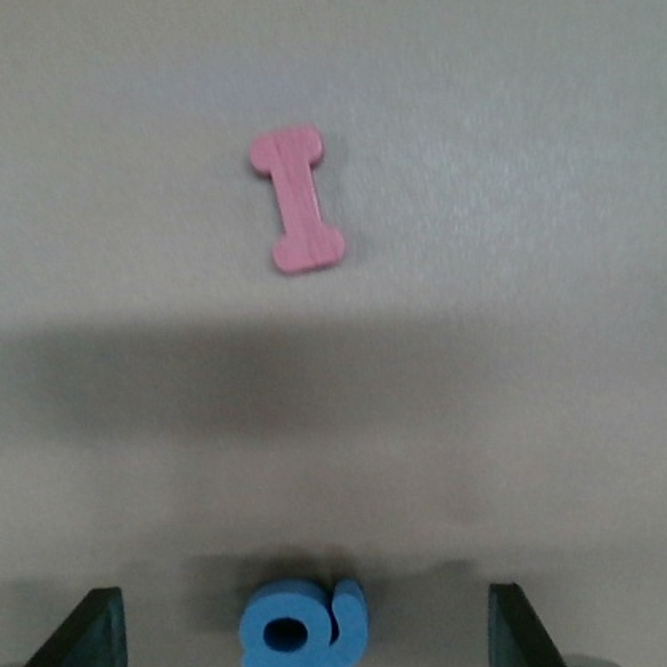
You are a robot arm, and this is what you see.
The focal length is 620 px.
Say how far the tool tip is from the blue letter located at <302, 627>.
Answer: About 0.3 inches
